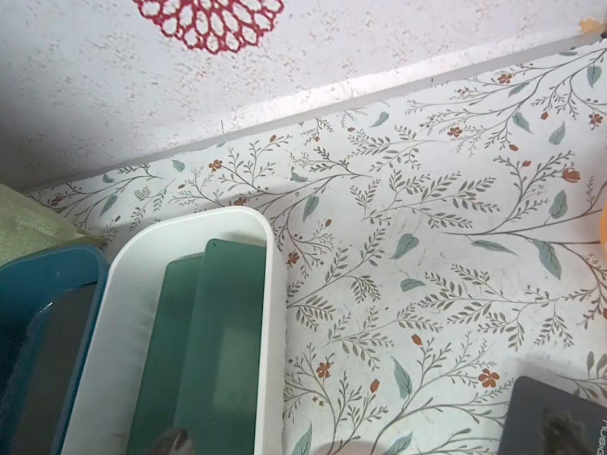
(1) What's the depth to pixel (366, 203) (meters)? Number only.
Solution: 0.408
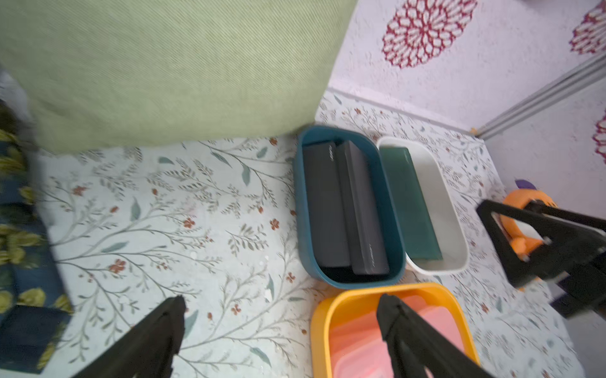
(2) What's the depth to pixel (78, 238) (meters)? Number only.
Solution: 0.234
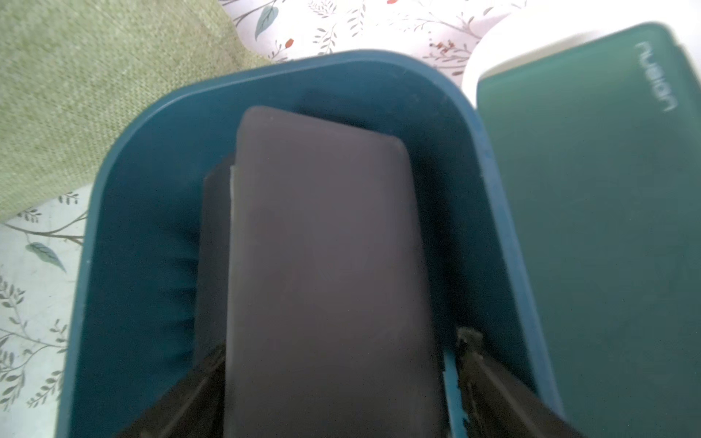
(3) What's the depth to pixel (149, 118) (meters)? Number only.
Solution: 0.120
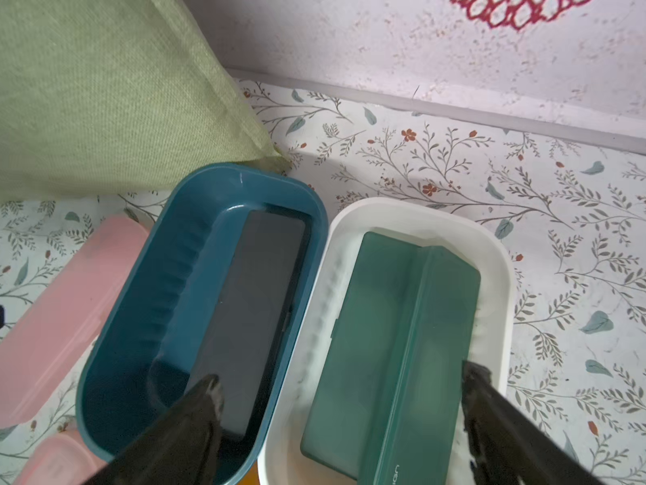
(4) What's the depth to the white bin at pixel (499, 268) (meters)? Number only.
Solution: 0.226
